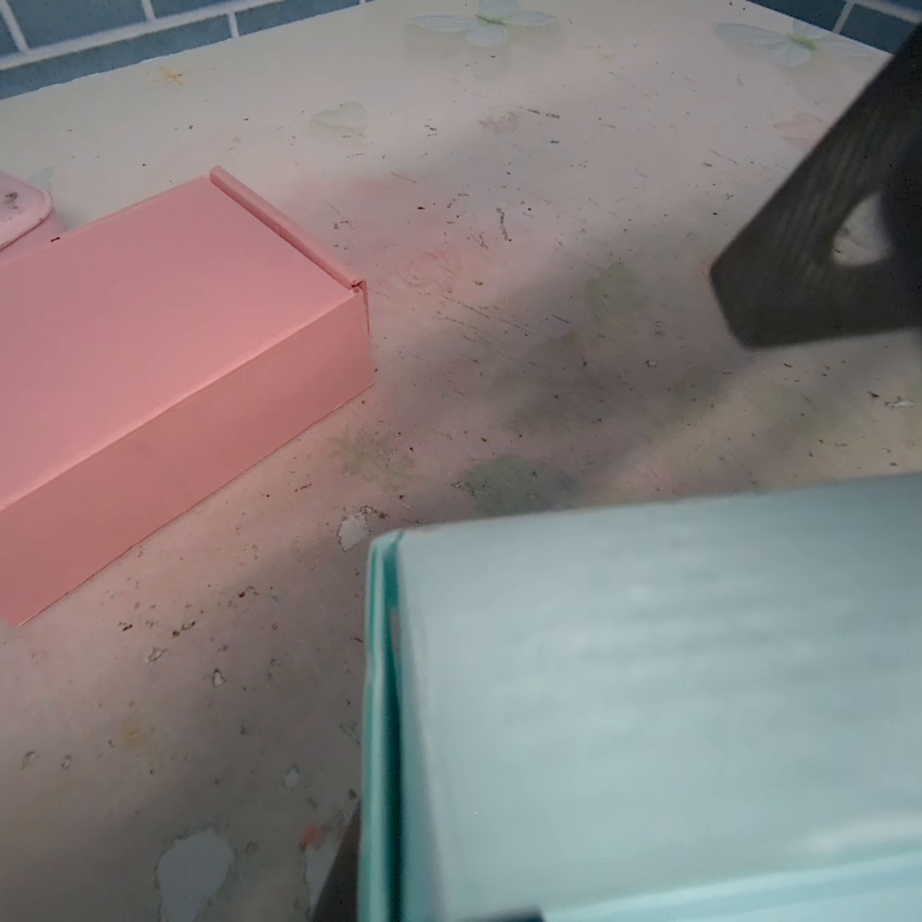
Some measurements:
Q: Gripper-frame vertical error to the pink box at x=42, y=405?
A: Up by 0.043 m.
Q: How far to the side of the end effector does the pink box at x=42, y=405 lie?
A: Left by 0.112 m.
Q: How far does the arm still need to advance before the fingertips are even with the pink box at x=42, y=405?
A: Approx. 0.092 m.
